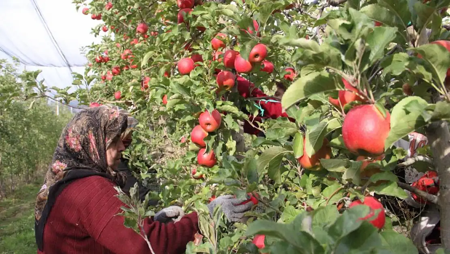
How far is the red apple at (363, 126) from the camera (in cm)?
61.2
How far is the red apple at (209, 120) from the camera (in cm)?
152.6
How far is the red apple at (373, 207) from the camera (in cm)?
78.2
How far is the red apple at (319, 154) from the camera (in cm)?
91.4
